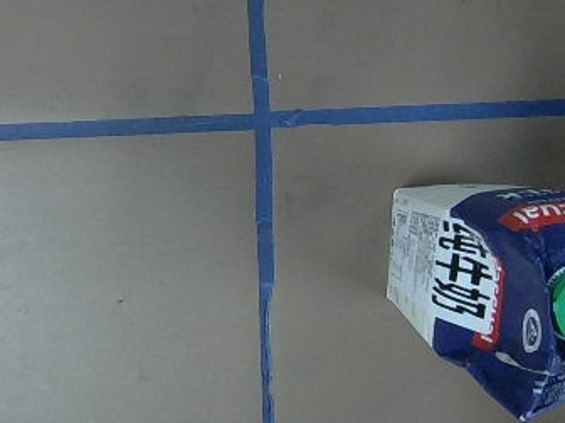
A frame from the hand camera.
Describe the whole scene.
A plain grey-brown surface is marked with two strips of blue tape that cross each other. To the lower right lies a blue, white and red carton with large black Chinese characters and a green cap, partly cut off by the edge of the photo. The rest of the surface is mostly empty.
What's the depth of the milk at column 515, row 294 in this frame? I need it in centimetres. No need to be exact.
Its depth is about 33 cm.
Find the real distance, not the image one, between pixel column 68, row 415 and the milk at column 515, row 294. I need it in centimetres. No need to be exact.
Just about 31 cm.
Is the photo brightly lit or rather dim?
Rather dim, with soft, even light
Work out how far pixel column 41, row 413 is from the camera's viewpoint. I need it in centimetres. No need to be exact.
50 cm, roughly.
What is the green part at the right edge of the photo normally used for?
Closing the carton's opening
